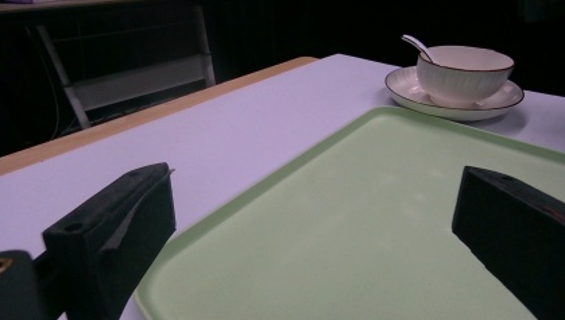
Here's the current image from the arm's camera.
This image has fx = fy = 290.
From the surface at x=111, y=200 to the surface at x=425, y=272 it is 232 millimeters.
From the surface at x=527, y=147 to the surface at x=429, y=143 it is 106 millimeters.
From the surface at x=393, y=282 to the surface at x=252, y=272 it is 107 millimeters.
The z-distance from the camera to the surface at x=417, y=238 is 252 millimeters.
